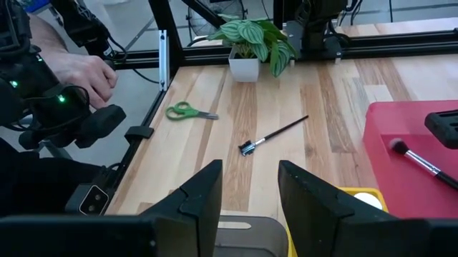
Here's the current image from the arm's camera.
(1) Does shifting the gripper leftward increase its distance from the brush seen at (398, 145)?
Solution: Yes
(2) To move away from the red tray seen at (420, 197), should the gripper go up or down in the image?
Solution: up
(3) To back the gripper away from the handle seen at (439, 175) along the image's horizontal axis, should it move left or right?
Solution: left
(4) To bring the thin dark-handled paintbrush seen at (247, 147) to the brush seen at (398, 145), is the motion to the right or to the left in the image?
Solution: right
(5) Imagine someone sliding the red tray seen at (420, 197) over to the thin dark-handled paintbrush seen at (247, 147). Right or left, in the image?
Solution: left
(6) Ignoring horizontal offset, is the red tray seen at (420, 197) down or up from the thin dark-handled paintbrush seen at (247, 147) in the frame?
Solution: down
